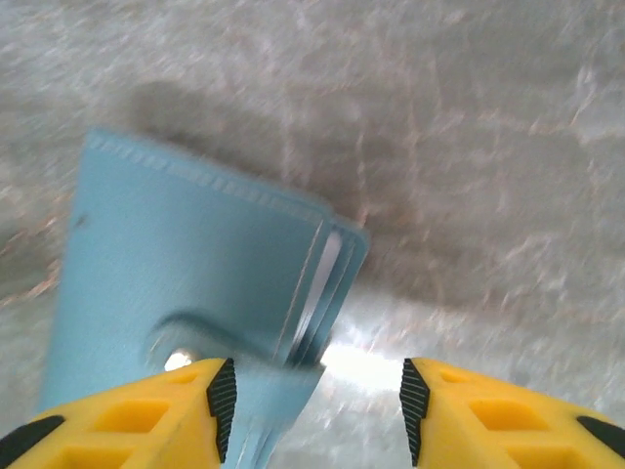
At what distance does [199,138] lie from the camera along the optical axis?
0.112 m

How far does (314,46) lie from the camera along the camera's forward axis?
0.102 meters

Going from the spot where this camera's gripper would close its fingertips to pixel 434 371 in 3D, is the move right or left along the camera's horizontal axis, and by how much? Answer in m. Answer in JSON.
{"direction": "right", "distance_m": 0.024}

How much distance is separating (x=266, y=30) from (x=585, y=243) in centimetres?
10.4

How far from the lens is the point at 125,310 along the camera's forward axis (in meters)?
0.103

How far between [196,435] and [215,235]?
45mm

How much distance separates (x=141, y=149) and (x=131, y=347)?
5.4 centimetres

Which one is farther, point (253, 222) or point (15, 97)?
point (15, 97)

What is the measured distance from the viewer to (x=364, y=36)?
99mm

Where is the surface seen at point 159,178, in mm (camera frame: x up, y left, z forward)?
(13, 39, 94)

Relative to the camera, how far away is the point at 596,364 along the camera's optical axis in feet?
0.364

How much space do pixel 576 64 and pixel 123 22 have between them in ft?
0.398

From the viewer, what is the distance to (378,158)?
106 millimetres

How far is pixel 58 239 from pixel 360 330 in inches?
4.10

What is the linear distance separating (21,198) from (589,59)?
17.0 centimetres

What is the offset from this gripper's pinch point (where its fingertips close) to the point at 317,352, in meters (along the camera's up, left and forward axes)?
(-0.002, 0.000, 0.024)

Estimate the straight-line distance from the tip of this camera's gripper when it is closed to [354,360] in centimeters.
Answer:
3.1

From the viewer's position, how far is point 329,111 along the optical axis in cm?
10.5

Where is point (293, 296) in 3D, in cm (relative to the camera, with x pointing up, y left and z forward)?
(-1.7, 0.6, 9.8)

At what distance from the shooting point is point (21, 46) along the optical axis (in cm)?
11.3

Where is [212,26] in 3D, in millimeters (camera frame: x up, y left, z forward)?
(56, 29, 104)

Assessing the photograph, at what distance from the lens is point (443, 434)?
0.215ft

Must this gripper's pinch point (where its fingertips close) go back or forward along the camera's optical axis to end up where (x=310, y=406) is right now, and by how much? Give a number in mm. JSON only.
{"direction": "forward", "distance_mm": 34}
